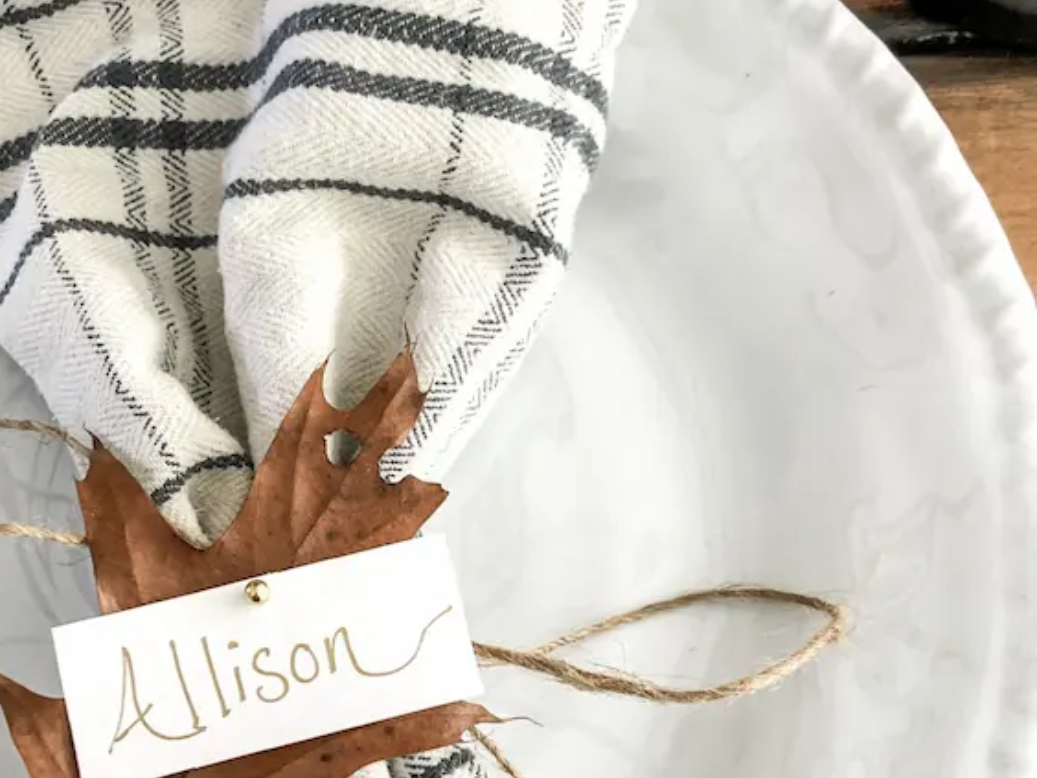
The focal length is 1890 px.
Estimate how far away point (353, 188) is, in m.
0.37
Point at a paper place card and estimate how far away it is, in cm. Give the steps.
Position in the image: (263, 663)
Endpoints: (68, 710), (462, 611)
Span in pixels = sqrt((462 - 68)^2 + (710 - 611)^2) = 406 px
Actual span: about 7.2 cm
Depth = focal length * actual span / span in pixels = 1890 * 7.2 / 406 = 33.5 cm
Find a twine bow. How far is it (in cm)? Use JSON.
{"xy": [486, 653], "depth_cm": 35.3}
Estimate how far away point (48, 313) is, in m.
0.37
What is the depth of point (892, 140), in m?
0.41
